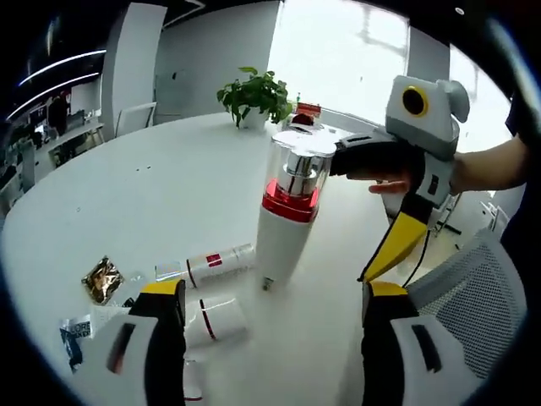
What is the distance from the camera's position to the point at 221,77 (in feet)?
6.962

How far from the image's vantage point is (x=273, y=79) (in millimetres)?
838

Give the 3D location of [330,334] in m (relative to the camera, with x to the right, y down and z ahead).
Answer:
(0.061, 0.144, 0.149)

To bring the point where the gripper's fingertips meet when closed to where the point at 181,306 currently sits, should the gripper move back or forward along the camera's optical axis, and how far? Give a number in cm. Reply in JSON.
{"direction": "back", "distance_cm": 4.4}

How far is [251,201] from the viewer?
0.334 m

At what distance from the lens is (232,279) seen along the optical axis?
0.193m

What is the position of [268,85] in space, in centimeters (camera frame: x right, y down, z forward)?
(-3.1, -57.5, 74.0)

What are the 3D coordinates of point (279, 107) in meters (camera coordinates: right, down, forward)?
(0.022, -0.458, 0.781)

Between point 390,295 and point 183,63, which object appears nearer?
point 390,295

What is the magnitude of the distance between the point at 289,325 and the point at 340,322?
61 mm

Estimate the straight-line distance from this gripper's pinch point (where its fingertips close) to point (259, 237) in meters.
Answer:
0.029

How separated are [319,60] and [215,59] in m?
1.552

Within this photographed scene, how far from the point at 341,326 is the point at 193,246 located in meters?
0.217

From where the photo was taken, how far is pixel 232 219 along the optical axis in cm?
28.6

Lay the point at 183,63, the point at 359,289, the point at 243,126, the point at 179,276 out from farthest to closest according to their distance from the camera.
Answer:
the point at 183,63 > the point at 243,126 > the point at 359,289 > the point at 179,276

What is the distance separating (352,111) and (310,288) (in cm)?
235.9

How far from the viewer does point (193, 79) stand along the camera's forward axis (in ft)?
7.306

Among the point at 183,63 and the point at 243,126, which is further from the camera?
the point at 183,63

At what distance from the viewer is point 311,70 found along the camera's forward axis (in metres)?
1.822

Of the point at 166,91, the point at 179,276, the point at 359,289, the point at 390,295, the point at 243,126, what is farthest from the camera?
the point at 166,91

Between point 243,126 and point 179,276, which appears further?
point 243,126

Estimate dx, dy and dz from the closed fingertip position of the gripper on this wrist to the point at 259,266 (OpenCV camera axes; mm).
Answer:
(-11, 8, 33)

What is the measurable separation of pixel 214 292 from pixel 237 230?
0.356ft

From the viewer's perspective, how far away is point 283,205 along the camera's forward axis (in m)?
0.115

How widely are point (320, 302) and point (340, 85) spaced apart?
2414mm

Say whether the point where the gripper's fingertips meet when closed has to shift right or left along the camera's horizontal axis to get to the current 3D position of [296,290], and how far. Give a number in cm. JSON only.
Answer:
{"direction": "right", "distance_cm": 2.8}

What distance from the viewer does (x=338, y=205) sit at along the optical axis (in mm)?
372
